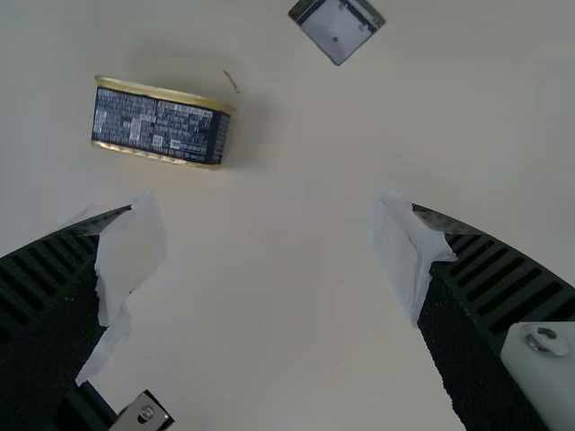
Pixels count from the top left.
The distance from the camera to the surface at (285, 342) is 30.2 centimetres.
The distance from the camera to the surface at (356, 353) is 29.6 centimetres.
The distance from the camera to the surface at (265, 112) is 28.8 centimetres.
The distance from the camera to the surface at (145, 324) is 31.5 centimetres.
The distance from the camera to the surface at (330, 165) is 28.5 centimetres.
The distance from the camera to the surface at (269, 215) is 29.4 centimetres.
